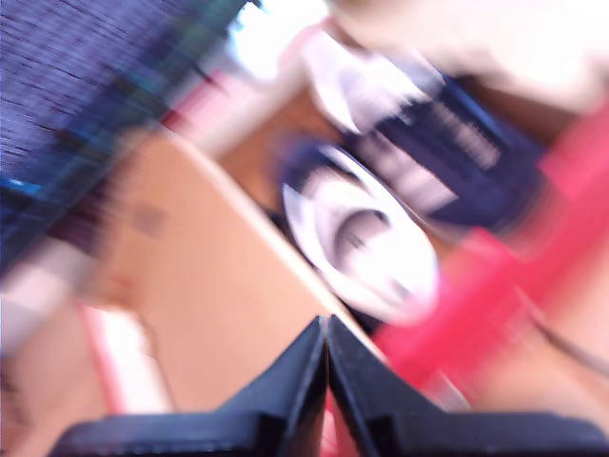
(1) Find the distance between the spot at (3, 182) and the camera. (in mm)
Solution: 434 millimetres
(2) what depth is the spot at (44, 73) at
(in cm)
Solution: 41.6 centimetres
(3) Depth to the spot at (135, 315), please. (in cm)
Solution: 46.7 centimetres
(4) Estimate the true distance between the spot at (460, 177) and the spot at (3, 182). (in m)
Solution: 0.440 metres
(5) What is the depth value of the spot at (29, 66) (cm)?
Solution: 40.8 centimetres
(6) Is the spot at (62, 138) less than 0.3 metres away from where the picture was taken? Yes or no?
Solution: no
